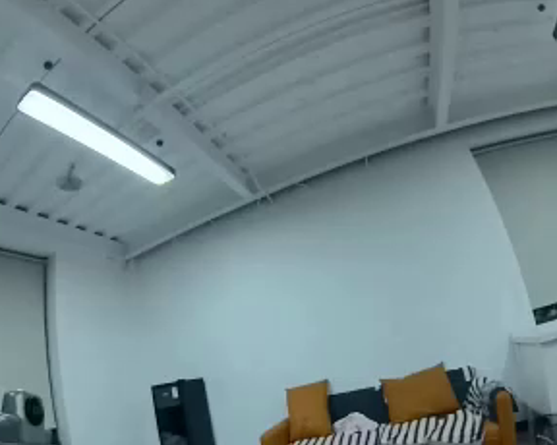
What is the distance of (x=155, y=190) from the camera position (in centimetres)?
293.1

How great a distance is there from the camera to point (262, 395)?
238.4 cm

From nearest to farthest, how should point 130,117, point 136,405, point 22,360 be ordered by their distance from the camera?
1. point 130,117
2. point 22,360
3. point 136,405

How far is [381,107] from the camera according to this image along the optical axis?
2546mm

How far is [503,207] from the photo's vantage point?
7.731 feet

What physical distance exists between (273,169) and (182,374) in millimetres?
2368

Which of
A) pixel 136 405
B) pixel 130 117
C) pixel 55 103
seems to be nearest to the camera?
pixel 55 103

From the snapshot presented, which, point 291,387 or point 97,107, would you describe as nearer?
point 97,107

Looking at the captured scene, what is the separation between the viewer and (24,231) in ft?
8.217

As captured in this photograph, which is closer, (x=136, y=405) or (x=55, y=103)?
(x=55, y=103)

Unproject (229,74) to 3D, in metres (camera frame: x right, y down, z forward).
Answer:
(-0.331, -1.026, 2.022)

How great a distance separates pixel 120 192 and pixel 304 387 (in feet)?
8.428

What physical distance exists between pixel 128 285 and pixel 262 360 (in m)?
2.049

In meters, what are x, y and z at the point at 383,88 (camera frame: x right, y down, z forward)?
(0.837, -1.133, 2.364)

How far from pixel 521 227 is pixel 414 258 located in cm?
106.9

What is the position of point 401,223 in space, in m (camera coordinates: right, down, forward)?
(1.088, -0.027, 2.537)

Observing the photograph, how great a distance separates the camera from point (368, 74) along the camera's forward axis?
223.0cm

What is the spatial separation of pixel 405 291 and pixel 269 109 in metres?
1.845

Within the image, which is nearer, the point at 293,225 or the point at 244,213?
the point at 293,225

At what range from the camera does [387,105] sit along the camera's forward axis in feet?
8.310

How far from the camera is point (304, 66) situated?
209.5cm

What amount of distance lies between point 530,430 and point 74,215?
469.6 centimetres

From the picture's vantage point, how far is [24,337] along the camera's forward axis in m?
2.202
